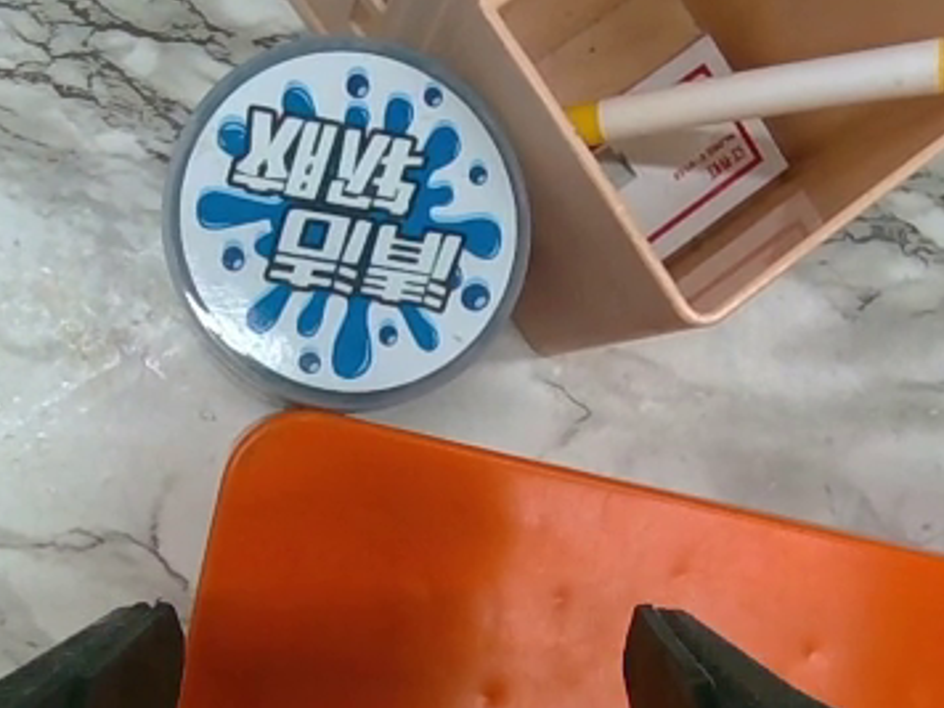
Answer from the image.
Measure the width of the round blue-and-white tin from the image. No need to be exact.
=> About 64 millimeters across.
So how far is the white marker near 908,70 from the round blue-and-white tin near 348,202? No need to be exact.
=> I get 108 millimeters.
